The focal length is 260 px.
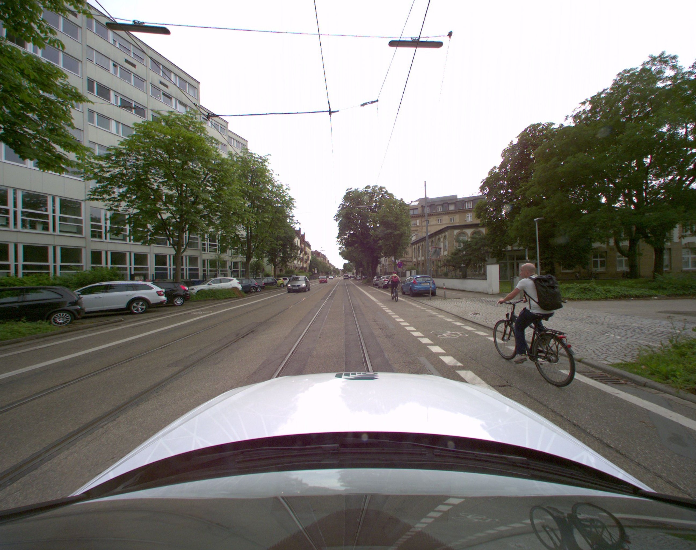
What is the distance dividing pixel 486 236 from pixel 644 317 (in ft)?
78.3

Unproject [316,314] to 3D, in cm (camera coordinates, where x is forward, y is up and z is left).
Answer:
(1007, -157, 142)

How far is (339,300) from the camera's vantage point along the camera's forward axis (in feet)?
50.8

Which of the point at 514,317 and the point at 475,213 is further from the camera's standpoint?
the point at 475,213

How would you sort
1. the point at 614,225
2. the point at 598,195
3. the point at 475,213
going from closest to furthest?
the point at 614,225 < the point at 598,195 < the point at 475,213

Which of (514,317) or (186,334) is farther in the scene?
(186,334)

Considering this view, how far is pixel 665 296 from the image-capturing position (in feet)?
40.1

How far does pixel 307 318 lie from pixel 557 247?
21.6 m

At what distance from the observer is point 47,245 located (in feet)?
63.3

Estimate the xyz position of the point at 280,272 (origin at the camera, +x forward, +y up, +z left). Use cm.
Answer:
(6841, 28, 1898)

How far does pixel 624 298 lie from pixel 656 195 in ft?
25.8

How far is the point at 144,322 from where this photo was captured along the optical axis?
9.47 m

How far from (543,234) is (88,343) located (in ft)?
93.5

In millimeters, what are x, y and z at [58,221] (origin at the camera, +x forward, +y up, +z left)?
(19879, 3891, 22447)

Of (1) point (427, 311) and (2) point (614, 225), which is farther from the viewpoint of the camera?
(2) point (614, 225)

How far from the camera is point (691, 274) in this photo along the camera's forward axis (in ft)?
40.9

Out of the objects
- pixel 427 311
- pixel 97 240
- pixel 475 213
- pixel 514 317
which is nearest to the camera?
pixel 514 317

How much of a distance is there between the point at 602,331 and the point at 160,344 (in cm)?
1076

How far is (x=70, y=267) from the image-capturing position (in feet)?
62.7

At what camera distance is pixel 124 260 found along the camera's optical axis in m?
25.1

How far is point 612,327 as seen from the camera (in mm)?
6778

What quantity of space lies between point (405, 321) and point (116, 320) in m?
10.3

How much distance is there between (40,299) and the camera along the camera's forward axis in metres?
8.50
